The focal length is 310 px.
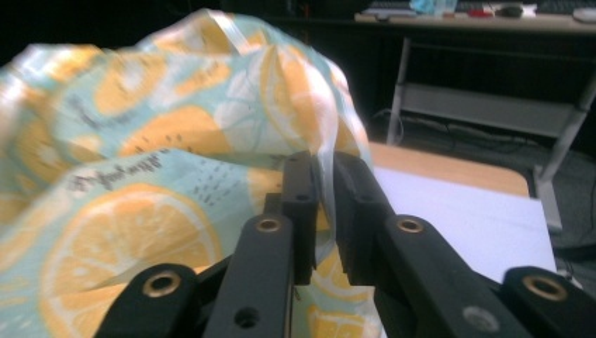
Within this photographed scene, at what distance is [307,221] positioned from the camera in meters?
0.076

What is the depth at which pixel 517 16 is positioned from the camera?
992 millimetres

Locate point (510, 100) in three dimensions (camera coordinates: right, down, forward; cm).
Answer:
(95.6, -30.4, 135.8)

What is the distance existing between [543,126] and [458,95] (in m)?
0.371

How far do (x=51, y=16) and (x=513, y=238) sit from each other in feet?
4.850

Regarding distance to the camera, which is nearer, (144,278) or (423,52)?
(144,278)

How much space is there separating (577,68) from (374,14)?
84.6 centimetres

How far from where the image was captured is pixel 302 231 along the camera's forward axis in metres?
0.076

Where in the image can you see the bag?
[142, 141]

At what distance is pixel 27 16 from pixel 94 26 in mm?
237

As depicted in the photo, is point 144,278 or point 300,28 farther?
point 300,28

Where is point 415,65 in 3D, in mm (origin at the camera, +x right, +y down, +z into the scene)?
(590, -516, 1523)

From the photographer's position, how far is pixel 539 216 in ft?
1.044

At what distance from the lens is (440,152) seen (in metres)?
1.652

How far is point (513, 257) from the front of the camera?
0.909ft

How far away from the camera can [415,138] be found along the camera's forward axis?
177.4 cm

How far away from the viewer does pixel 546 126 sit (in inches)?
52.31

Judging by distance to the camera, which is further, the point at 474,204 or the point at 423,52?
the point at 423,52
